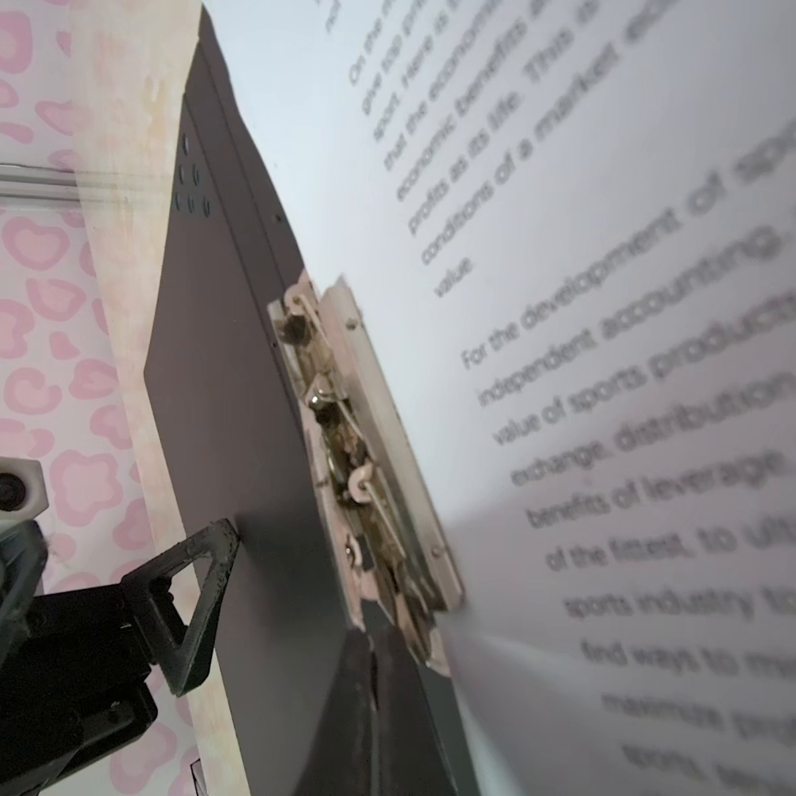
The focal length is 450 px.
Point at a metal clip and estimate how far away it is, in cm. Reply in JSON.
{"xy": [392, 556], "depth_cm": 9.8}
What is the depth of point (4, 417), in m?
0.538
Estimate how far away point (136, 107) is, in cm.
25.1
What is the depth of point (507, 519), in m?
0.072
